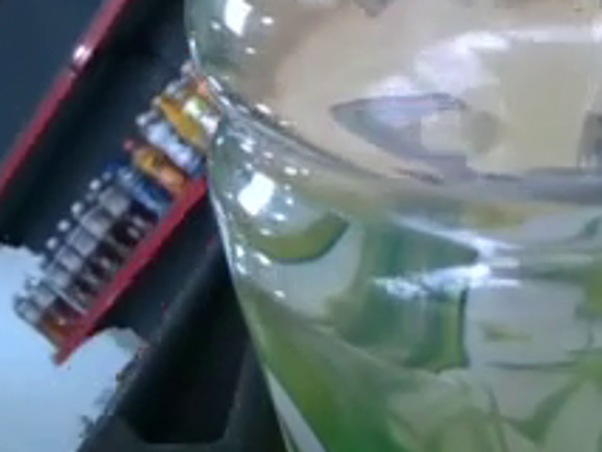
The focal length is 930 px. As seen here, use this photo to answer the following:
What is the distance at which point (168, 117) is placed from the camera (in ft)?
6.941

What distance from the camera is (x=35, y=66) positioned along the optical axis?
2.173 metres

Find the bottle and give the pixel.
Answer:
(563,201)

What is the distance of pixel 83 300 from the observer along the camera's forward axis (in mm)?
2372

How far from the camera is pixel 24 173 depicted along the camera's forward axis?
87.06 inches
